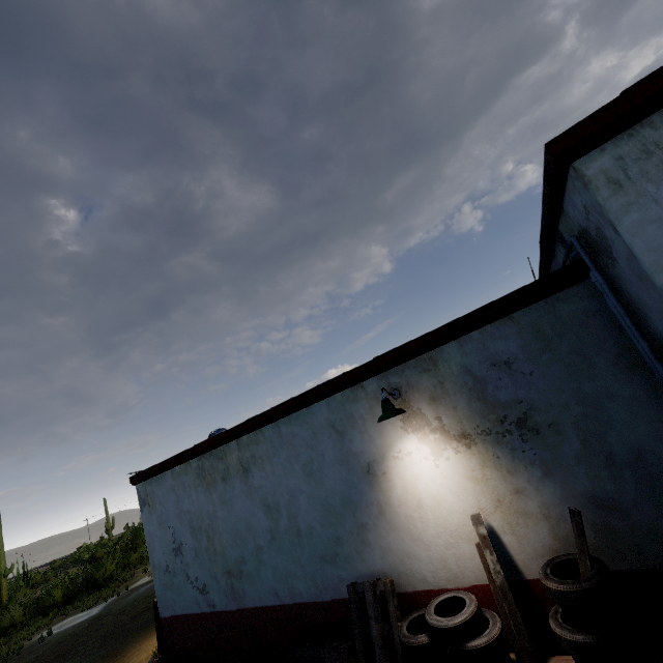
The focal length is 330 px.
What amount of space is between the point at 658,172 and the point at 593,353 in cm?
217

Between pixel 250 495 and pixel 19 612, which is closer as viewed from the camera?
pixel 250 495

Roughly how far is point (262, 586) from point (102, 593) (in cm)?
2221

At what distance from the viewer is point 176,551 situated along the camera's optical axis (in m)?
7.95

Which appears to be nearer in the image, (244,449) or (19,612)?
(244,449)

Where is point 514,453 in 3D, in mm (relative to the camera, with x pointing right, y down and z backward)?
(2437, 1622, -4418)

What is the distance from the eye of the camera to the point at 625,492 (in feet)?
12.5

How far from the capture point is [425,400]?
507 centimetres

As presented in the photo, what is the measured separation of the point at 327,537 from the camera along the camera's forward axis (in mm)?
5824

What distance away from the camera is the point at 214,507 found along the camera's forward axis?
7348 millimetres

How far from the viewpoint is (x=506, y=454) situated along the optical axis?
14.7 feet

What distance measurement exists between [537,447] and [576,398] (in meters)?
0.79

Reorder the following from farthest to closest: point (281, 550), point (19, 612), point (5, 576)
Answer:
point (5, 576), point (19, 612), point (281, 550)

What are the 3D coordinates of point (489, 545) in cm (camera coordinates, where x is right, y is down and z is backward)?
(208, 282, -437)

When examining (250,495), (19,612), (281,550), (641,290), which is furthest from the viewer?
(19,612)

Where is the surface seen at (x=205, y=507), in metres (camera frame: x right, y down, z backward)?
(-2.85, 3.98, -7.51)

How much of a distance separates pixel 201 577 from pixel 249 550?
1779 mm

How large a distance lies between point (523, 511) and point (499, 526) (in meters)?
0.40

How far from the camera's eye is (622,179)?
9.00 ft

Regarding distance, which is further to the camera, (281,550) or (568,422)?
(281,550)

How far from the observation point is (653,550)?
3676 millimetres

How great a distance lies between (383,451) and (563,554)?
2.48 meters

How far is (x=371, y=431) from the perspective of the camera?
5.50 metres
